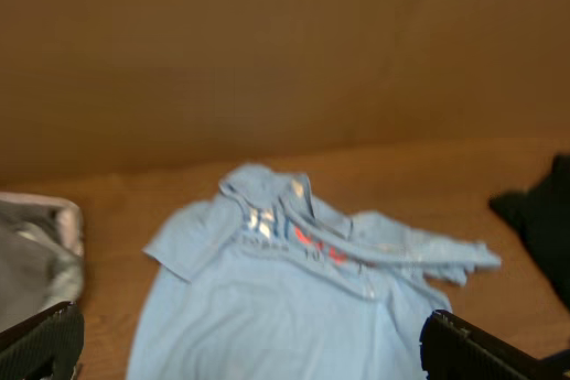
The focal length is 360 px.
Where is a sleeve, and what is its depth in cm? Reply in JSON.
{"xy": [199, 229], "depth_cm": 59.9}
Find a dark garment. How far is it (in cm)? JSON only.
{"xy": [548, 213], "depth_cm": 62.8}
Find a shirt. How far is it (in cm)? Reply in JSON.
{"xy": [291, 303], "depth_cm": 55.0}
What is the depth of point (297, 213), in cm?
60.4
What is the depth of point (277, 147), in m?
0.66
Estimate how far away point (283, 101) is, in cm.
54.7
